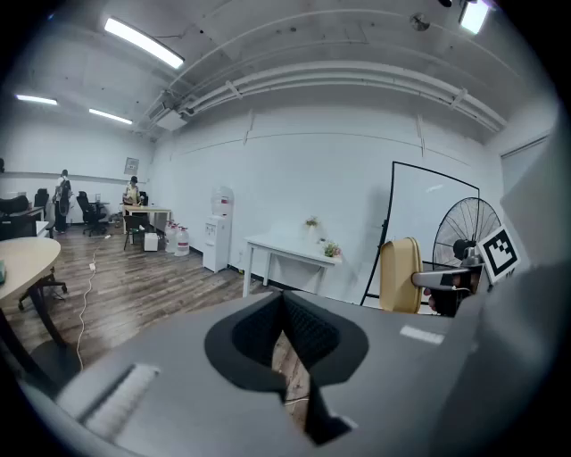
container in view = yes
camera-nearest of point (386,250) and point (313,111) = point (386,250)
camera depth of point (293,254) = 1.1 m
